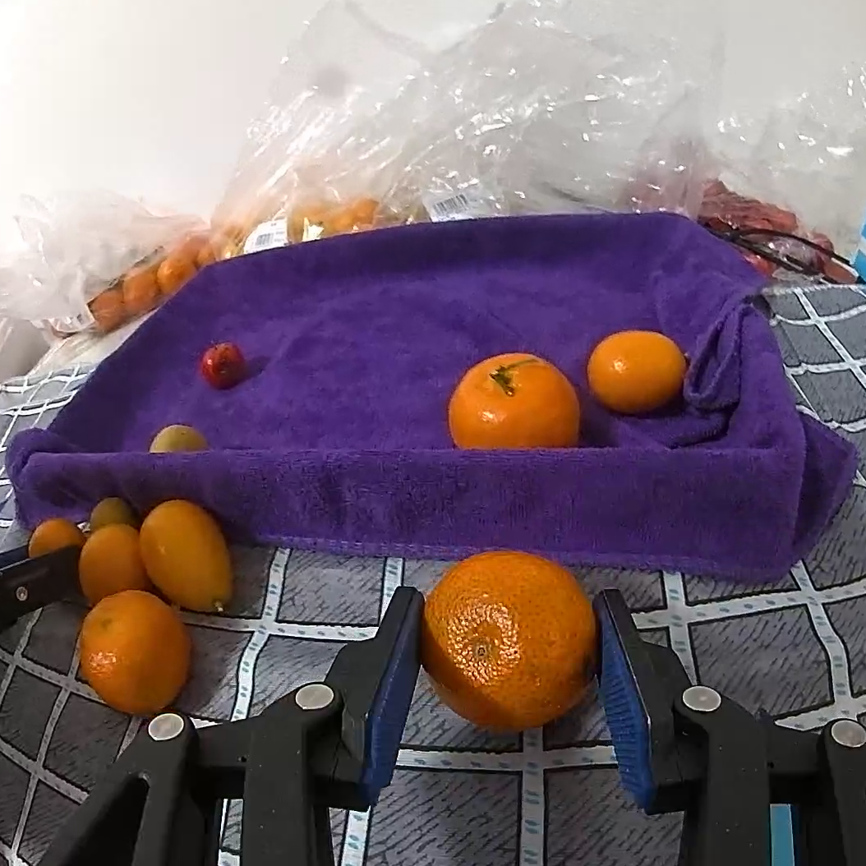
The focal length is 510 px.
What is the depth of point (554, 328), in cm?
23.7
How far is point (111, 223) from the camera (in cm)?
29.2
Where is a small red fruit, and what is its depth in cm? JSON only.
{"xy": [222, 360], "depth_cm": 22.6}
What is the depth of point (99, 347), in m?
0.324
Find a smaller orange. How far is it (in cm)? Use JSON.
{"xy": [637, 367], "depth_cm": 17.2}
